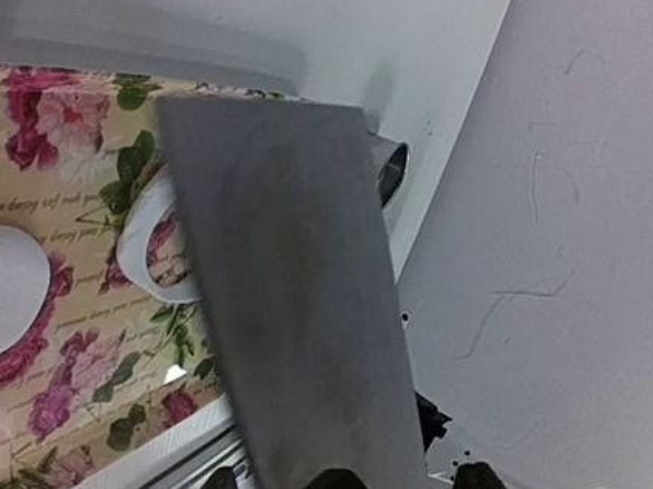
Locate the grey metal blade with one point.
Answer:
(290,309)

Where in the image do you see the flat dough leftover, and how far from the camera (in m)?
[152, 239], 0.236 m

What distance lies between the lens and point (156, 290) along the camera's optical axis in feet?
0.84

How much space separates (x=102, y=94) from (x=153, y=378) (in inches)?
7.04

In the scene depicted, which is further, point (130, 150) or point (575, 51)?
point (575, 51)

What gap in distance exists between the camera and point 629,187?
2.065 feet

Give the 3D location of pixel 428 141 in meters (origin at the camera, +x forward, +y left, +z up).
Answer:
(0.581, -0.115, 0.117)

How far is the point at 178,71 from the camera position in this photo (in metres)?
0.21

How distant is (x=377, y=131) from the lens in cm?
43.4

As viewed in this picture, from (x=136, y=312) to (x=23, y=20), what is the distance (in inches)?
6.07

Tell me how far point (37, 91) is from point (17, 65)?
0.01 metres

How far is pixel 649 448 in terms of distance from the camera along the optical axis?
2.140ft

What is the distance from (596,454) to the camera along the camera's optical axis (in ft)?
2.26

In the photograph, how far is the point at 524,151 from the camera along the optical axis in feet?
2.26

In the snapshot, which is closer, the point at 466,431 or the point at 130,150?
the point at 130,150

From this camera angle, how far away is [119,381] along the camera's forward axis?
263 millimetres

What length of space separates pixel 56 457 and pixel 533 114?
2.226 feet

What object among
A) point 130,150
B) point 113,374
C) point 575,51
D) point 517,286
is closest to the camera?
point 130,150

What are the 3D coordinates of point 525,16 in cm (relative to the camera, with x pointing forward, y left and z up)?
(65.7, -28.0, 32.2)
